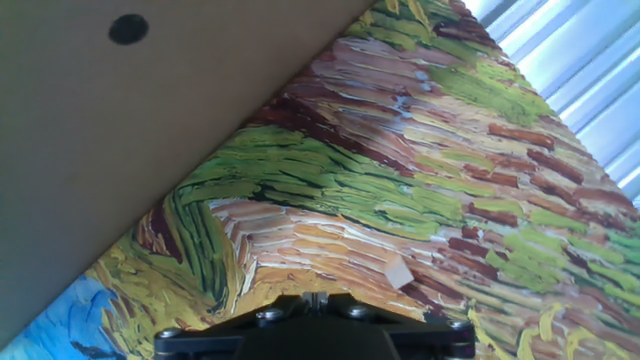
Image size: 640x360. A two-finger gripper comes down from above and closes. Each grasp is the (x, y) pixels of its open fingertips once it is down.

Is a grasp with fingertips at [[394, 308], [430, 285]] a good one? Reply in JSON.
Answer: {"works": false, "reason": "misses"}

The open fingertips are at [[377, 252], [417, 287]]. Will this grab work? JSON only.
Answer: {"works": true}

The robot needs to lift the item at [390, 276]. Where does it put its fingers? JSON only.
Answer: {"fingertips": [[376, 281], [416, 257]]}

